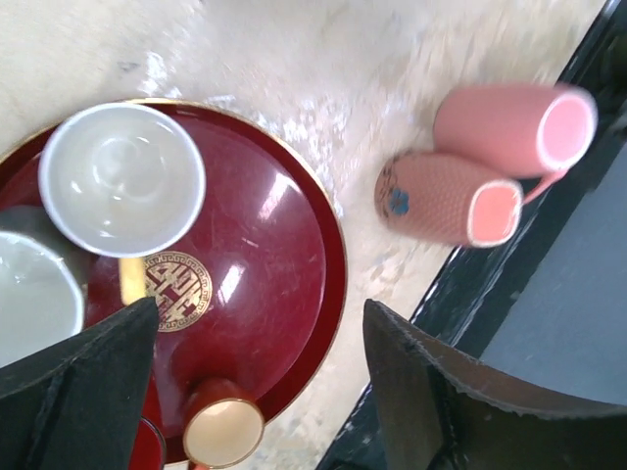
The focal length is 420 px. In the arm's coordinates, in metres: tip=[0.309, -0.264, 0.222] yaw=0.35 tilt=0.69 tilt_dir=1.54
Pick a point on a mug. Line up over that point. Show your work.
Mug: pixel (519, 127)
Where the gripper would land: (195, 217)
Error right in the image ~ 0.233 m
Error up in the image ~ 0.073 m
Image right, in the arm's axes = (cos(yaw), sin(yaw)) = (cos(0.35), sin(0.35)) = (0.939, 0.343)
Image up, in the arm's axes = (-sin(yaw), cos(yaw)) = (-0.343, 0.939)
Move = error right * image right + error up * image up = 0.233 * (0.939, 0.343) + 0.073 * (-0.343, 0.939) = (0.194, 0.148) m
New position = tip + move = (0.309, -0.264) + (0.194, 0.148) = (0.503, -0.116) m
Length of the move = sqrt(0.194**2 + 0.148**2) = 0.244 m
Already lined up (within 0.02 m)? 0.244 >= 0.02, so no
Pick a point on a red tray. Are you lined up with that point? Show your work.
Red tray: pixel (246, 283)
Where the gripper would land: (195, 217)
Error right in the image ~ 0.042 m
Error up in the image ~ -0.060 m
Image right, in the arm's axes = (cos(yaw), sin(yaw)) = (cos(0.35), sin(0.35)) = (0.939, 0.343)
Image up, in the arm's axes = (-sin(yaw), cos(yaw)) = (-0.343, 0.939)
Move = error right * image right + error up * image up = 0.042 * (0.939, 0.343) + (-0.060) * (-0.343, 0.939) = (0.060, -0.042) m
New position = tip + move = (0.309, -0.264) + (0.060, -0.042) = (0.369, -0.306) m
Length of the move = sqrt(0.060**2 + (-0.042)**2) = 0.073 m
Lined up (within 0.02 m)? 0.073 >= 0.02, so no
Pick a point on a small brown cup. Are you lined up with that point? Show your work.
Small brown cup: pixel (225, 420)
Where the gripper would land: (195, 217)
Error right in the image ~ 0.013 m
Error up in the image ~ -0.154 m
Image right, in the arm's axes = (cos(yaw), sin(yaw)) = (cos(0.35), sin(0.35)) = (0.939, 0.343)
Image up, in the arm's axes = (-sin(yaw), cos(yaw)) = (-0.343, 0.939)
Move = error right * image right + error up * image up = 0.013 * (0.939, 0.343) + (-0.154) * (-0.343, 0.939) = (0.065, -0.140) m
New position = tip + move = (0.309, -0.264) + (0.065, -0.140) = (0.374, -0.404) m
Length of the move = sqrt(0.065**2 + (-0.140)**2) = 0.154 m
Lined up (within 0.02 m)? 0.154 >= 0.02, so no
